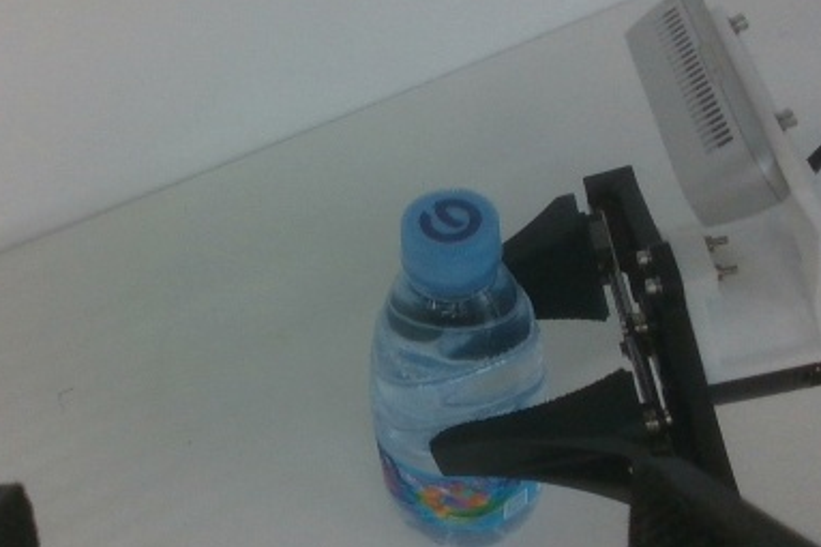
Which direction, left or right, do you sweep the bottle at <457, 372> to get it closer to the gripper, as the camera sees it? left
For a loop over y counting up from 0 in top-left-origin pixel coordinates, which is reached first, the bottle at <457, 372> or the blue cap at <449, 230>? the blue cap
